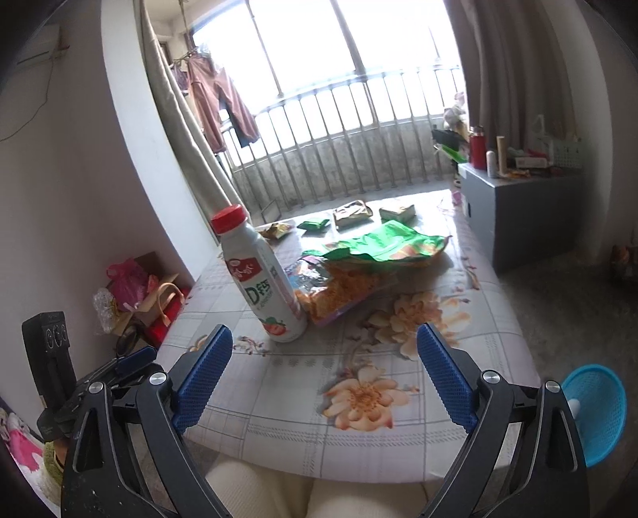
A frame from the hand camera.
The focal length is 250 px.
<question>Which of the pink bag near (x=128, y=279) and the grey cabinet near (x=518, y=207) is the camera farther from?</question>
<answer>pink bag</answer>
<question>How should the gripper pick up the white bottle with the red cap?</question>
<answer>Grip it gently around its body.</answer>
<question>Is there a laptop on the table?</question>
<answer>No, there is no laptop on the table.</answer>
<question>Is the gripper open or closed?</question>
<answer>The gripper is open.</answer>
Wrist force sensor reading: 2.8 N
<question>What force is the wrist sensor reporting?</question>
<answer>2.8 N</answer>
